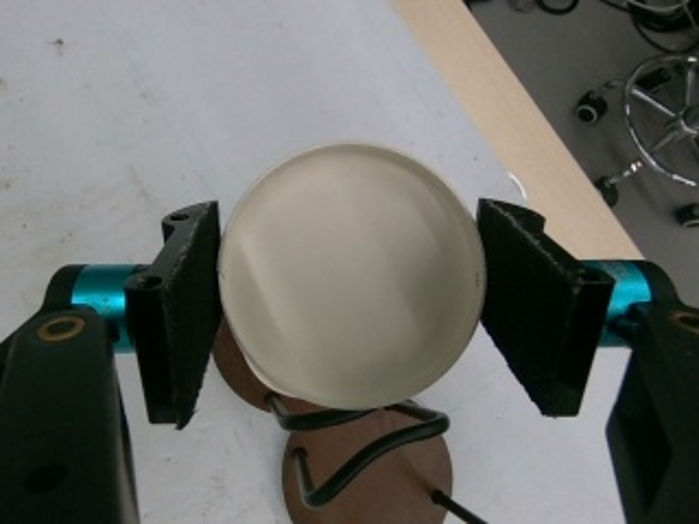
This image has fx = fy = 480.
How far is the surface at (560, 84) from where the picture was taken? 121.6 centimetres
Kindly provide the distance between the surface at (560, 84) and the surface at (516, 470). 114.2 centimetres
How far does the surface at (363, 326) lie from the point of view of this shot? 10.0 centimetres
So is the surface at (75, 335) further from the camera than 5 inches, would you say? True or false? False
